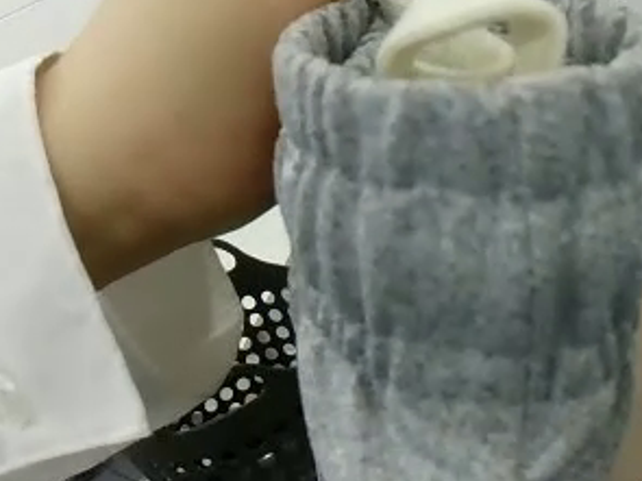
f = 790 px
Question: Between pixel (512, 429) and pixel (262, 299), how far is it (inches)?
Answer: 29.1 inches or so.

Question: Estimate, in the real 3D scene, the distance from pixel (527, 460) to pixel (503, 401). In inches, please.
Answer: They're about 0.3 inches apart.

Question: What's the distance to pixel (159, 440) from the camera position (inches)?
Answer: I'd estimate 23.0 inches.

